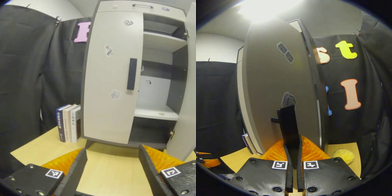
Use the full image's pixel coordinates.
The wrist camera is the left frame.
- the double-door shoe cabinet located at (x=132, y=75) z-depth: 40.8 cm
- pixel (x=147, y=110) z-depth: 55.2 cm
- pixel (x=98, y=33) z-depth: 43.7 cm
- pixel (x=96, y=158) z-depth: 54.9 cm
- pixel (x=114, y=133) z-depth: 53.4 cm
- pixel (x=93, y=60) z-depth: 47.8 cm
